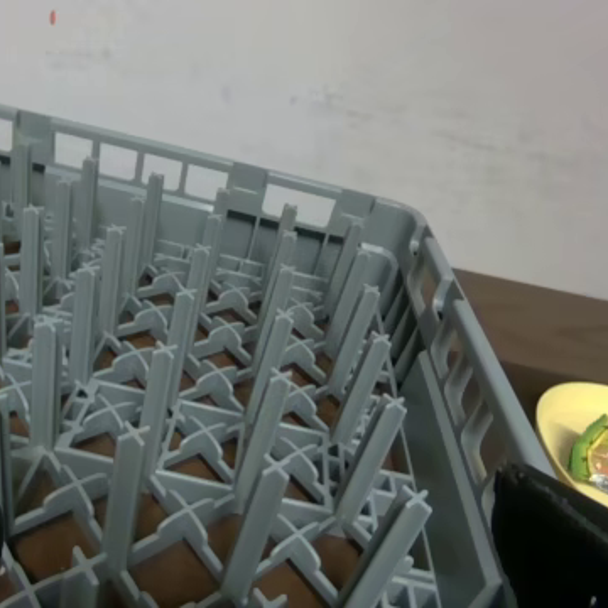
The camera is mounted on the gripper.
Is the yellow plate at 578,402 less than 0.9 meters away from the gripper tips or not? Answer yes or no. yes
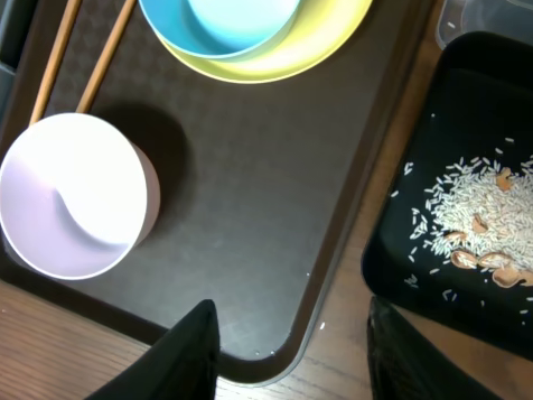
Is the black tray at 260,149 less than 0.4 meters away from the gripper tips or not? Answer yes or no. yes
